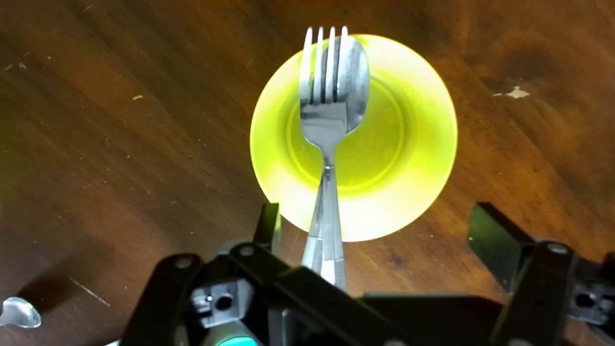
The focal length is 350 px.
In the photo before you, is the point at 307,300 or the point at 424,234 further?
the point at 424,234

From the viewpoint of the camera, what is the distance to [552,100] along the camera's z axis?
246 millimetres

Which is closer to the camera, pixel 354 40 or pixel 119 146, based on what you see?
pixel 354 40

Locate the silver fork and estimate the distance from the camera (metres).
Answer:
[325, 122], 0.202 metres

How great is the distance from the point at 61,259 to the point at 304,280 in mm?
269

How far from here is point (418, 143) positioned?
0.793ft

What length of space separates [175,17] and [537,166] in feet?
0.899

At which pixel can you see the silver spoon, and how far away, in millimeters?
(358, 86), 199 millimeters

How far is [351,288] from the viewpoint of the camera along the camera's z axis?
0.286 metres

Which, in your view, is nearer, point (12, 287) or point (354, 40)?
point (354, 40)

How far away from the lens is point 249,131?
9.85 inches

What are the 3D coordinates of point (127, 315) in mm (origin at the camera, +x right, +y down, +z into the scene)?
(-150, 115, 290)

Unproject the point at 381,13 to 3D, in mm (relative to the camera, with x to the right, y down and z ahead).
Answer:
(47, -105, 230)

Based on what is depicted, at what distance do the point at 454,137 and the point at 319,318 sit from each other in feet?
0.520

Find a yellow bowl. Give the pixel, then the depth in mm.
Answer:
[413,158], 246 mm

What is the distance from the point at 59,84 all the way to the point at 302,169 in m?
0.175

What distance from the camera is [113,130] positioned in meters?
0.249

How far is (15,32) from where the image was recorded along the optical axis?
0.230 m

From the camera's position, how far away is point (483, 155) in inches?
10.11

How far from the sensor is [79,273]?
28.0 cm
